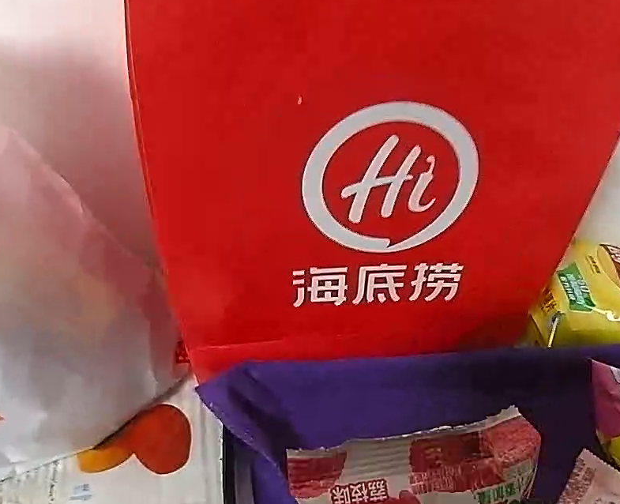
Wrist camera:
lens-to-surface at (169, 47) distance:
7 in
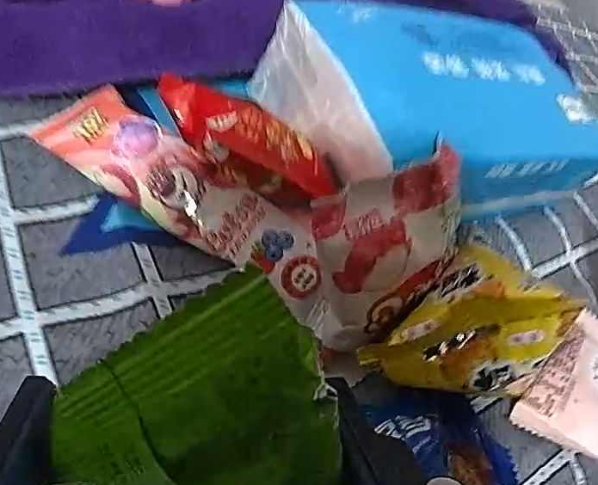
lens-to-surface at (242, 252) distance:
7 in
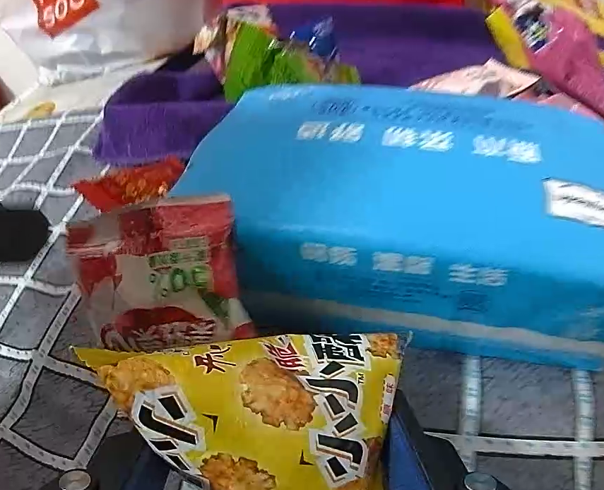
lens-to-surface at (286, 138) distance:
6 in
